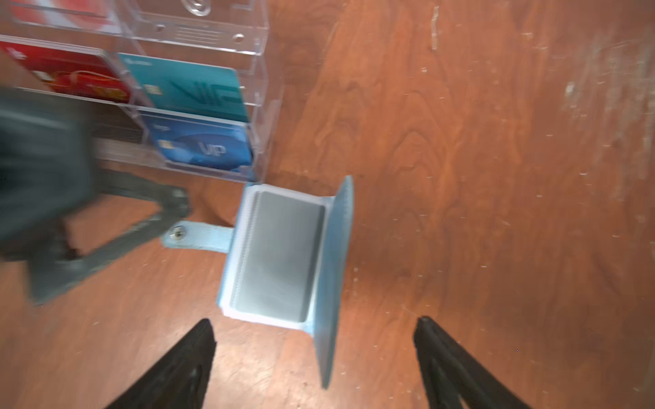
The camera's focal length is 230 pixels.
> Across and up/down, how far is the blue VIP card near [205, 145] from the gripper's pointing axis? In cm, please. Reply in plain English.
The alignment correction needed for the blue VIP card near [205, 145] in the end effector's frame is 8.8cm to the left and 3.9cm up.
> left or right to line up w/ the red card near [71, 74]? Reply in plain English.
To line up with the red card near [71, 74], the gripper must shift left.
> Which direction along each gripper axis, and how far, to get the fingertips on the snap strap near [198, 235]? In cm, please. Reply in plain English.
Measured from the fingertips in the gripper frame, the snap strap near [198, 235] lies 9.7cm to the left, 2.7cm down and 10.3cm forward.
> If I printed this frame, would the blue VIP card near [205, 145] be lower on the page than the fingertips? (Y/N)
N.
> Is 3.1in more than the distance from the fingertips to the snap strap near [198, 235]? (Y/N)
N
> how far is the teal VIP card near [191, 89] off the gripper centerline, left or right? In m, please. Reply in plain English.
Lining my fingers up with the teal VIP card near [191, 89] takes a sideways move of 0.091m to the left.
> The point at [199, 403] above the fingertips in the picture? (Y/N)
N.
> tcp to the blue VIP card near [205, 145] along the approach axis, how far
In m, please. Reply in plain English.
Along the tool axis, the blue VIP card near [205, 145] sits beyond the tool tip by 0.130m.
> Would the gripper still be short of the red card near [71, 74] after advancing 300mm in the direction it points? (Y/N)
N
